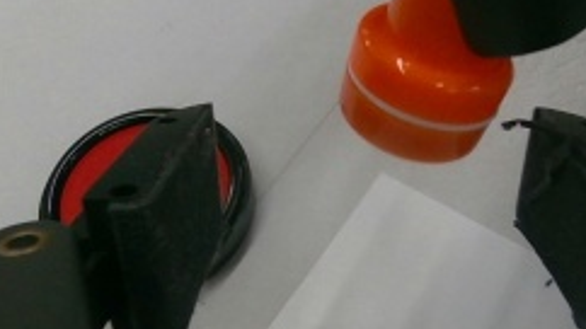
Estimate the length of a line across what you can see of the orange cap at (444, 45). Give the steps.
True span ≈ 2.4 cm
Endpoints: (377, 8), (510, 81)
Span in the image = √((510 − 377)² + (81 − 8)²) = 152 px
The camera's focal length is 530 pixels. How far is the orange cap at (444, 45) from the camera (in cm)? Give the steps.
Depth = focal length × true span / span in the image = 530 × 2.4 / 152 = 8.4 cm
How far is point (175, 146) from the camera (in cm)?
8.5
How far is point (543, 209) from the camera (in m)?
0.09
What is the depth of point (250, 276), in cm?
16.9
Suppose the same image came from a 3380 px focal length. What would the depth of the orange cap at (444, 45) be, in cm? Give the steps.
Depth = focal length × true span / span in the image = 3380 × 2.4 / 152 = 53.4 cm
